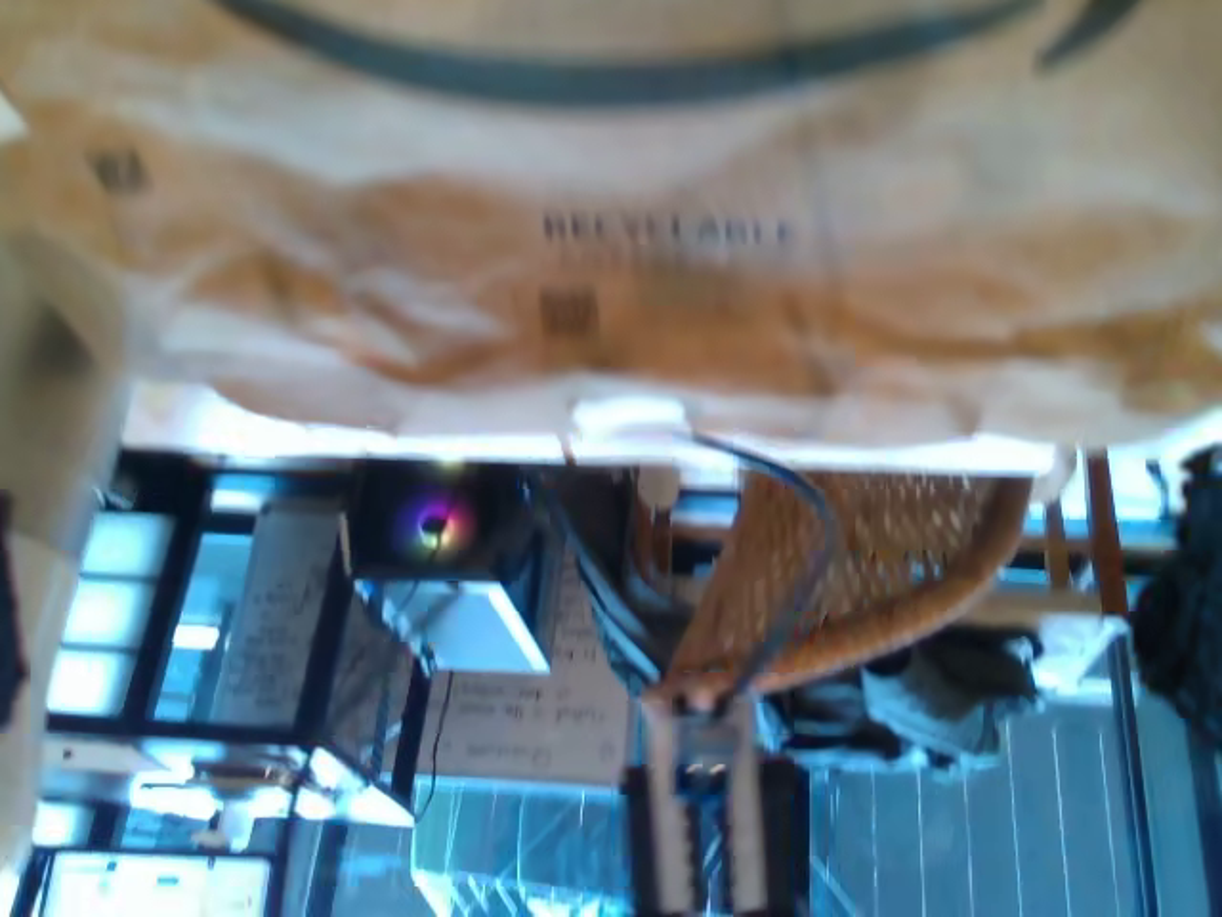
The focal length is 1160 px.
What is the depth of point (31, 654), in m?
0.521
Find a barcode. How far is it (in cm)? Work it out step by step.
Pixel: (566, 310)
Opposite edges: (541, 311), (596, 311)
Apparent size = 596 - 541 = 55 px
Actual size ≈ 2.3 cm
Depth = focal length · actual size / apparent size = 1160 · 2.3 / 55 = 48.5 cm
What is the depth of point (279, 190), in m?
0.415
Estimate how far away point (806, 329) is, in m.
0.472
